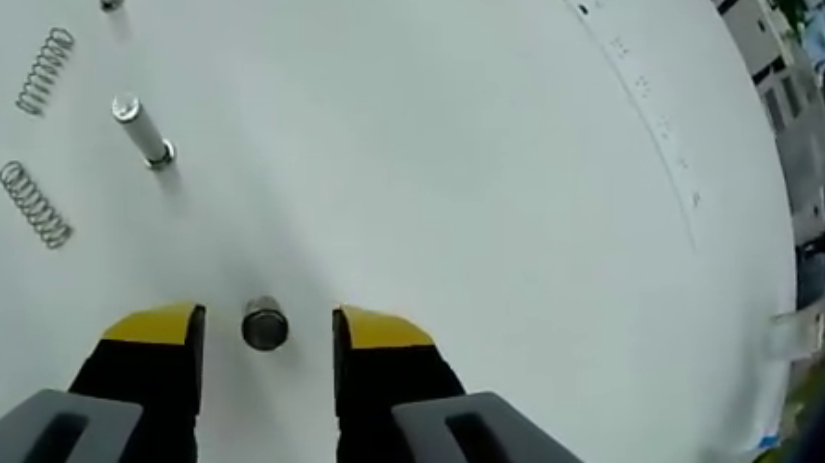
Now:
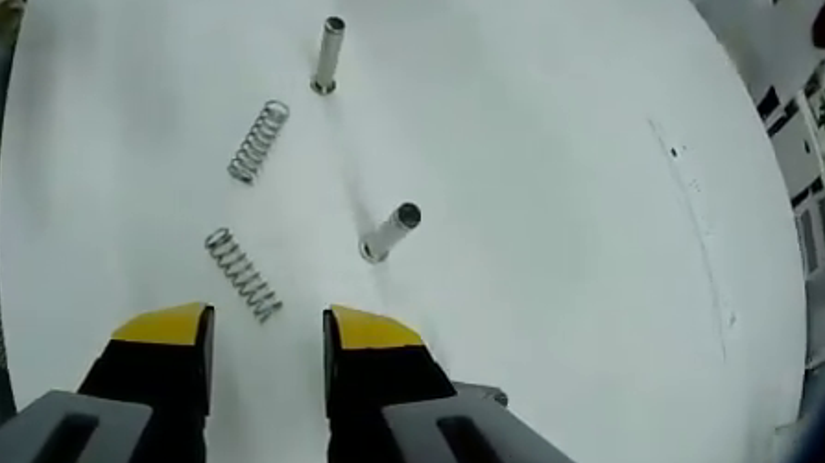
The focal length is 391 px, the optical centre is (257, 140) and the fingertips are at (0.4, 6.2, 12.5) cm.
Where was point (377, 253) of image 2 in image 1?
[155, 160]
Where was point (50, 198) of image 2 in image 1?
out of view
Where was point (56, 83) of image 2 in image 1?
out of view
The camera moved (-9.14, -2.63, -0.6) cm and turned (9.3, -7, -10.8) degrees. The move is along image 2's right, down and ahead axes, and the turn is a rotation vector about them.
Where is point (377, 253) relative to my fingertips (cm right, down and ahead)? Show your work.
Same point in image 1: (155, 160)
Lens distortion: small
Corrected for the turn = (155, 160) rotated by (-9.3, 7, 10.8) degrees = (195, 208)
Disparity in x = 195 − 377 = -182 px
Pixels from centre = 195 − 257 = -62 px
Depth = (focal length × move right − pixels from centre × move ahead) / disparity = (391 × (-9.14) − (-62) × (-0.6)) / (-182) = (-3573.74 − 37.2) / (-182) = -3610.94 / (-182) = 19.8 cm
Right of the camera ≈ 6.4 cm
Down from the camera ≈ 6.1 cm
From the fingertips = (right, down, depth) − fingertips = (6.4, 6.1, 19.8) − (0.4, 6.2, 12.5) = (6.0, -0.1, 7.3) cm
If I closed now, would that point be between the fingertips? no
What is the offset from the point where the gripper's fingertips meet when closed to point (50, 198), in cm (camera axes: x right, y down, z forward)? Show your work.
Same point in image 1: out of view, so can't triangulate
Estimated depth ≈ 21.9 cm
Right of the camera ≈ -13.0 cm
Down from the camera ≈ 3.6 cm
From the fingertips = (right, down, depth) − fingertips = (-13.0, 3.6, 21.9) − (0.4, 6.2, 12.5) = (-13.4, -2.6, 9.4) cm
If I closed now, would that point be between the fingertips? no
